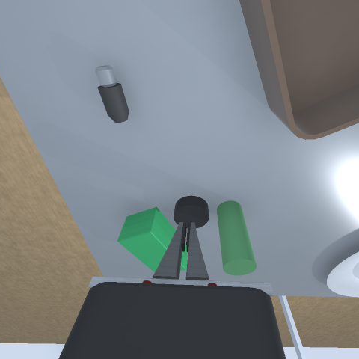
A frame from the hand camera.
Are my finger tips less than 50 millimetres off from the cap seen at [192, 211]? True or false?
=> false
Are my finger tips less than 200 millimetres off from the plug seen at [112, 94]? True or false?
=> true
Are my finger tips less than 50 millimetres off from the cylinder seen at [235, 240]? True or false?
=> false
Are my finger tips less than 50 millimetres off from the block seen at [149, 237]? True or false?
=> false
